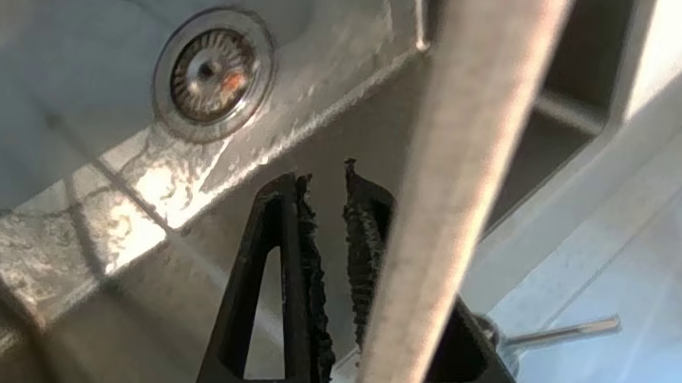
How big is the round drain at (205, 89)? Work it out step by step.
Actual size ≈ 11.3 cm
Edges: (182, 136), (244, 12)
Apparent size = √((244 − 182)² + (136 − 12)²) = 139 px
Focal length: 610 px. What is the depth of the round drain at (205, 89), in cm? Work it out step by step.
Distance from the camera = focal length × actual size ÷ apparent size = 610 × 11.3 ÷ 139 = 49.6 cm
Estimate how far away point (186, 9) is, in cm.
45.6
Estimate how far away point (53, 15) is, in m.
0.399
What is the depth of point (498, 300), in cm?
53.5
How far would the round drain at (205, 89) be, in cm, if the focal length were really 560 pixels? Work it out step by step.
Distance from the camera = focal length × actual size ÷ apparent size = 560 × 11.3 ÷ 139 = 45.5 cm
